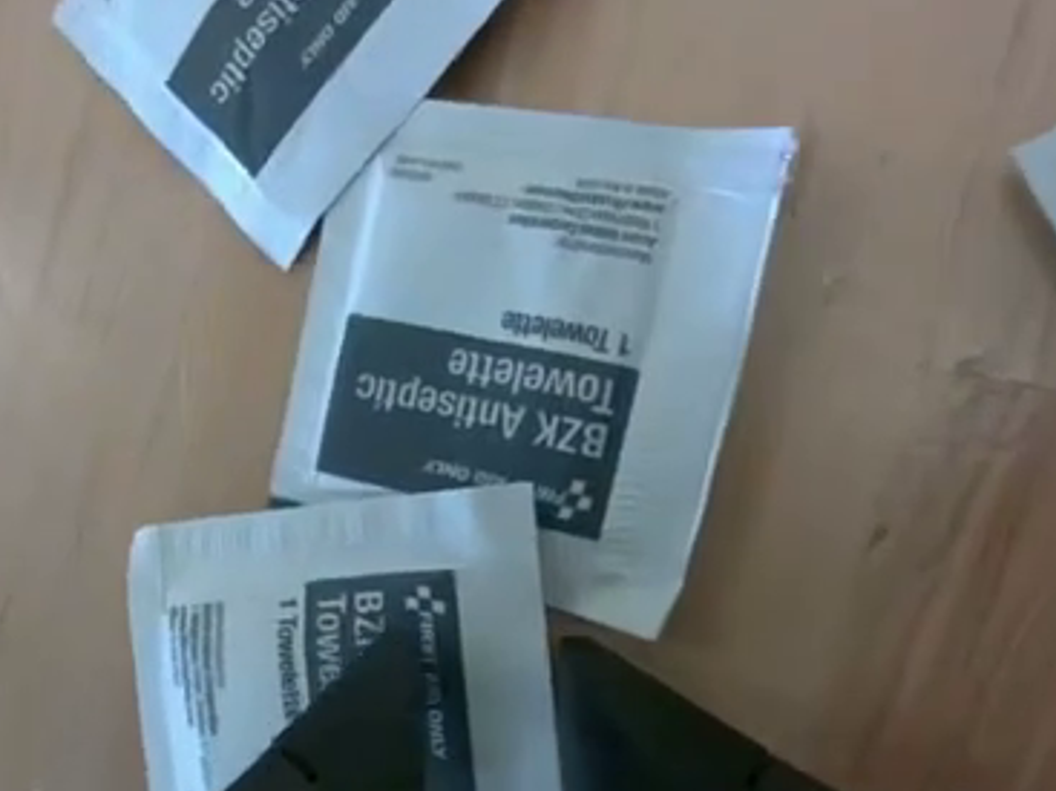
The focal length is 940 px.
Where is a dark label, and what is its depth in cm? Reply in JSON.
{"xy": [461, 409], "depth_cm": 9.9}
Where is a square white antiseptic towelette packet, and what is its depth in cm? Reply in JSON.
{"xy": [545, 245], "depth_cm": 9.8}
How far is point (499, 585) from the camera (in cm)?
9.5
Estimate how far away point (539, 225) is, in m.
0.10
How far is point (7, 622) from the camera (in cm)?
12.6
